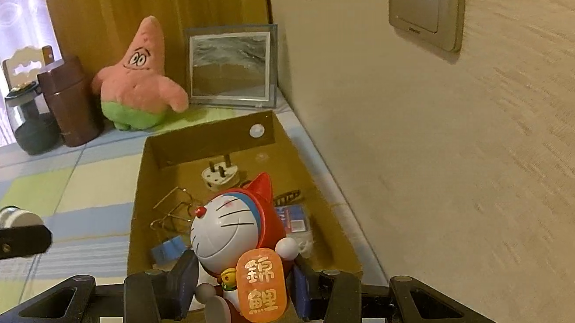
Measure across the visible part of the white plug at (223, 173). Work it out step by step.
True size ≈ 5.3 cm
Opposite edges: (204, 181), (237, 168)
Apparent size = √((237 - 204)² + (181 - 168)²) = 35 px
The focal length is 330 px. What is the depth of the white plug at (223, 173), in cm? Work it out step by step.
Depth = focal length × true size / apparent size = 330 × 5.3 / 35 = 50.0 cm
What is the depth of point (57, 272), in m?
0.396
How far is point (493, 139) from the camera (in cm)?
14.6
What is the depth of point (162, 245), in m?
0.376
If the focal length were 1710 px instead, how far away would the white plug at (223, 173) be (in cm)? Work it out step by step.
Depth = focal length × true size / apparent size = 1710 × 5.3 / 35 = 258.9 cm
